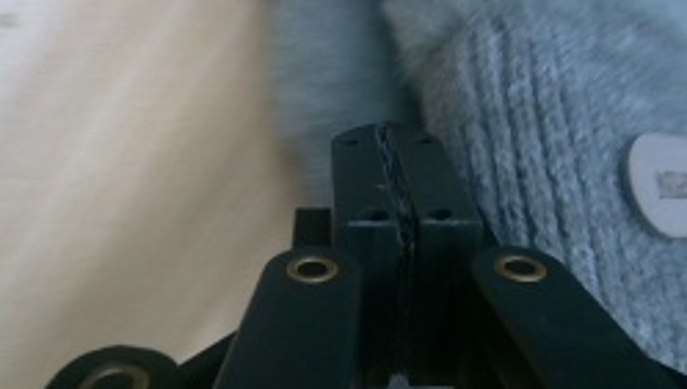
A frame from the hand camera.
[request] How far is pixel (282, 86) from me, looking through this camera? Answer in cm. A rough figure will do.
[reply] Its depth is about 16 cm.
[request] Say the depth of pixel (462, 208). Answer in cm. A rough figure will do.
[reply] Maybe 9 cm.
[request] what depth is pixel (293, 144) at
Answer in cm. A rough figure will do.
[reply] About 15 cm from the camera.
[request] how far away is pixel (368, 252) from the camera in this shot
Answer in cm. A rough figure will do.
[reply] About 9 cm from the camera.
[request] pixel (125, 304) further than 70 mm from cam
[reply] Yes
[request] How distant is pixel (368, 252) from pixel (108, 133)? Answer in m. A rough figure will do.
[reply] It comes to 0.08 m.
